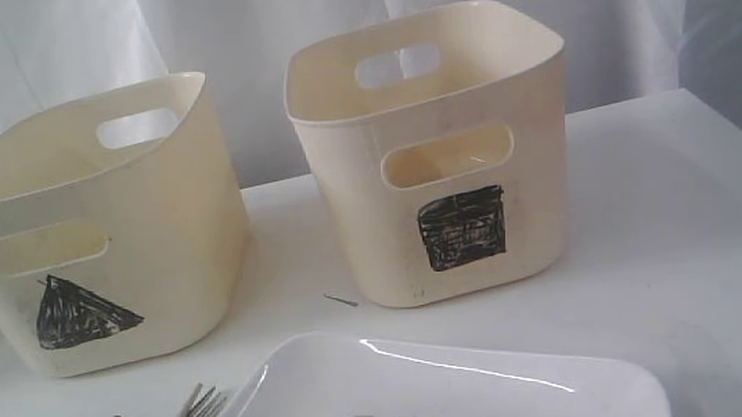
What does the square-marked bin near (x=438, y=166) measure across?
Around 137 millimeters.

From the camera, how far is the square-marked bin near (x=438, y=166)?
Around 552 millimeters.

